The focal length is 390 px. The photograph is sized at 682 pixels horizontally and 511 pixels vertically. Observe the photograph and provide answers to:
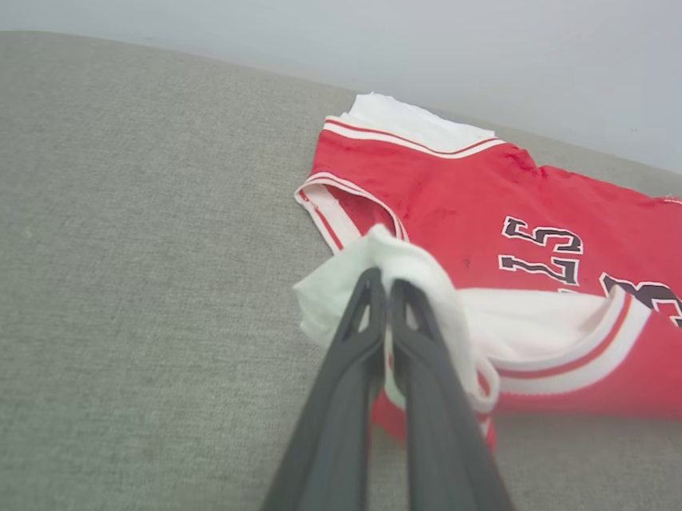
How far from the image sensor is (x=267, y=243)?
0.243 meters

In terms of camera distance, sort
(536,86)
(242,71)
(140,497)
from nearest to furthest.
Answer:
(140,497)
(242,71)
(536,86)

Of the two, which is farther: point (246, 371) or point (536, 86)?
point (536, 86)

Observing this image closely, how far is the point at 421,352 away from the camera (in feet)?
0.241

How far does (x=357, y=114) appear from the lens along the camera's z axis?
1.184ft

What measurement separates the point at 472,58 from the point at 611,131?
277 mm

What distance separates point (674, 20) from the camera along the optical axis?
0.451 metres

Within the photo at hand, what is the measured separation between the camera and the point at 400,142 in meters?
0.317

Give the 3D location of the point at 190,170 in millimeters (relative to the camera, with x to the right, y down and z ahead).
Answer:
(-97, -56, 276)

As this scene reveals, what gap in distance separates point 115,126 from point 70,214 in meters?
0.090

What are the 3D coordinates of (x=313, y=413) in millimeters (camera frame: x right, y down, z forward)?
(-4, 26, 66)

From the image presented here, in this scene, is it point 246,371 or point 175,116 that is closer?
point 246,371

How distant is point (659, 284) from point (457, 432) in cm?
31.1

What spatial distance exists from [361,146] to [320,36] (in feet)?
1.001

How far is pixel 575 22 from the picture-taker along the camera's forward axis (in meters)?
0.471

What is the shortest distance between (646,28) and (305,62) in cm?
47.4

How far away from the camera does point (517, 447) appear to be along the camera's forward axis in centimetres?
18.7

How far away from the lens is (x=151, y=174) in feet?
0.879

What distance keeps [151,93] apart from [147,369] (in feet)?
0.799

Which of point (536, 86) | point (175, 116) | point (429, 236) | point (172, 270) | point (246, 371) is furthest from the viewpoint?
point (536, 86)

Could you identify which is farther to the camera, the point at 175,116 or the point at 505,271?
the point at 175,116

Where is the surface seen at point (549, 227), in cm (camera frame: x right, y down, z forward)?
(16.4, -2.2, 29.0)

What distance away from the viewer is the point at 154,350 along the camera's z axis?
194mm
